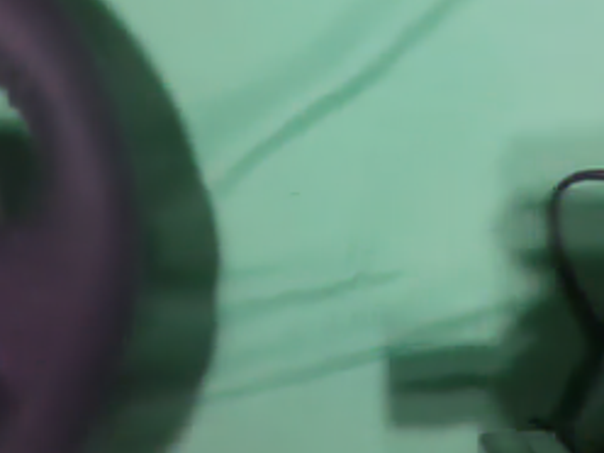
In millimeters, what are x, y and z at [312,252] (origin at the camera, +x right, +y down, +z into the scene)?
(4, 10, 434)

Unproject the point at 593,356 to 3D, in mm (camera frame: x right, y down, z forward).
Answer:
(111, 50, 419)

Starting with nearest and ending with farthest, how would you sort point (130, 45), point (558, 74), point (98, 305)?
point (98, 305) < point (558, 74) < point (130, 45)

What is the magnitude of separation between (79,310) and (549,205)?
0.19 m

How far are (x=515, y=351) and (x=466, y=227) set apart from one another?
0.172 feet

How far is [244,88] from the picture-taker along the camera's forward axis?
1.399 ft

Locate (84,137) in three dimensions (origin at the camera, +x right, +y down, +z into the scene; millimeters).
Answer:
(-66, -27, 336)

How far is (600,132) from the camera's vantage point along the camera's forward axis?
1.320ft

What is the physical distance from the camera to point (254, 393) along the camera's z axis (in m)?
0.45

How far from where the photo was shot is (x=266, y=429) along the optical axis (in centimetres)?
45.3

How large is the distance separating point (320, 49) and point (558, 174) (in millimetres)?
101

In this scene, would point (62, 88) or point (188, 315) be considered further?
point (188, 315)

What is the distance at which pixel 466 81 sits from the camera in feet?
1.34

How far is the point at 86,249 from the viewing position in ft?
1.06

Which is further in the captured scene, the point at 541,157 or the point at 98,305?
the point at 541,157

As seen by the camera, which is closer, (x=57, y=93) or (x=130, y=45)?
(x=57, y=93)

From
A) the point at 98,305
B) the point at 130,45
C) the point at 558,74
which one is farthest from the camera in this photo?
the point at 130,45

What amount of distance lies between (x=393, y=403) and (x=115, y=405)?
0.12m

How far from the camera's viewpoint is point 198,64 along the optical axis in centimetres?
42.8

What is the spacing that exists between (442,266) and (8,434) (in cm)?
18.6

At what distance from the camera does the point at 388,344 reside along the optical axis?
435 millimetres

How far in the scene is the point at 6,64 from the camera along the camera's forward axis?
1.126ft

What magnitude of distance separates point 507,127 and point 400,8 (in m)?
0.06
